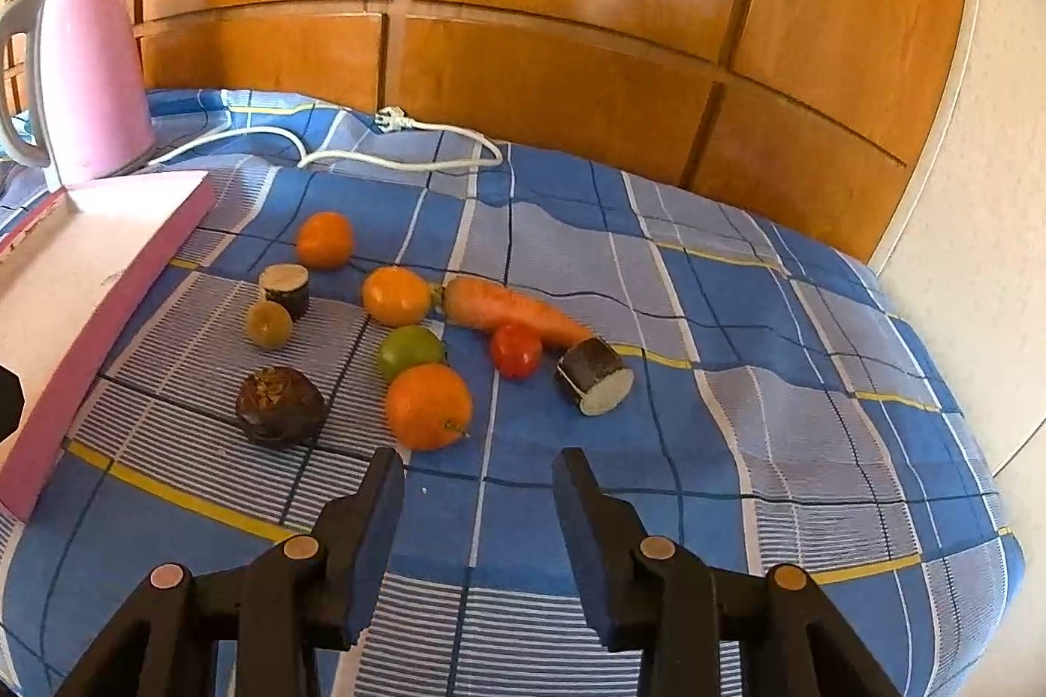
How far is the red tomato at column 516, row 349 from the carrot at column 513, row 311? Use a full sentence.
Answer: The segment joining the red tomato and the carrot has a length of 27 mm.
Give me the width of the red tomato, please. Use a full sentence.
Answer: Measured across, the red tomato comes to 28 mm.
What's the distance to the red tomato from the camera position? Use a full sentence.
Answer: The distance between the lens and the red tomato is 243 mm.
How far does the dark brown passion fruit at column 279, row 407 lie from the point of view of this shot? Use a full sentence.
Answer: Measured from the camera, the dark brown passion fruit at column 279, row 407 is 185 mm away.
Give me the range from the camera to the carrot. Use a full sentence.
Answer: The camera is separated from the carrot by 260 mm.
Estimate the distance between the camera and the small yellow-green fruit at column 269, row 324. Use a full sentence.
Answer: The camera's distance to the small yellow-green fruit at column 269, row 324 comes out to 226 mm.
